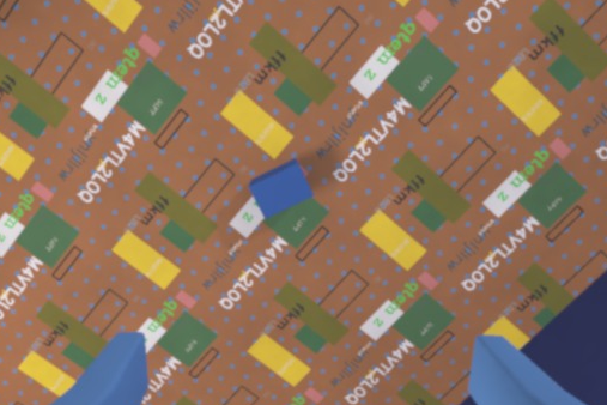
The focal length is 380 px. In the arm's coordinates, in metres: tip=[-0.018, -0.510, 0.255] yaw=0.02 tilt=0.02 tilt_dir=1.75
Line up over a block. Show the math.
Block: pixel (280, 188)
Where the gripper would land: (287, 194)
Gap right in the image ≈ -0.006 m
Gap up in the image ≈ 0.004 m
Image right, in the arm's axes = (cos(yaw), sin(yaw)) = (cos(0.02), sin(0.02)) = (1.000, 0.020)
Image up, in the arm's axes = (-sin(yaw), cos(yaw)) = (-0.020, 1.000)
Move = gap right * image right + gap up * image up = -0.006 * (1.000, 0.020) + 0.004 * (-0.020, 1.000) = (-0.006, 0.004) m
Target = tip + move = (-0.018, -0.510) + (-0.006, 0.004) = (-0.024, -0.506) m
Length of the move = sqrt((-0.006)^2 + 0.004^2) = 0.007 m
Already lined up (within 0.02 m)? 0.007 < 0.02, so yes
